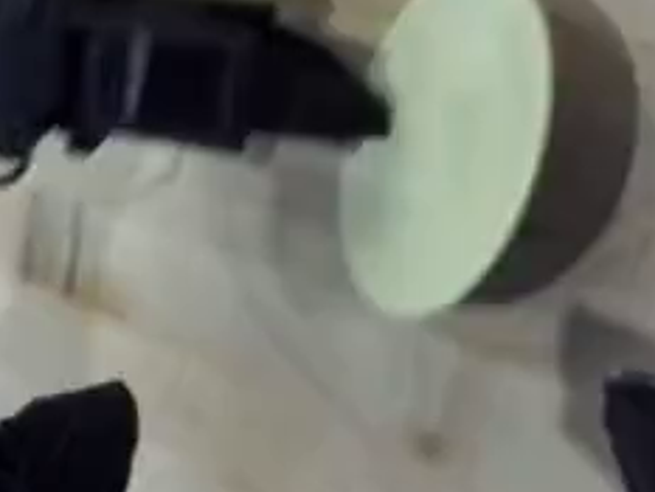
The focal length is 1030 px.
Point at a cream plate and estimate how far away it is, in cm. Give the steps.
Pixel: (454, 141)
Endpoints: (393, 123), (622, 191)
Size in pixels = sqrt((622 - 393)**2 + (191 - 123)**2) = 239 px
True size ~ 8.2 cm
Distance from the camera = focal length * true size / size in pixels = 1030 * 8.2 / 239 = 35.3 cm
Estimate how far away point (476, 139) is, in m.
0.321
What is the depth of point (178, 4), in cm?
34.1
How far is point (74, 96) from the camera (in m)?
0.323
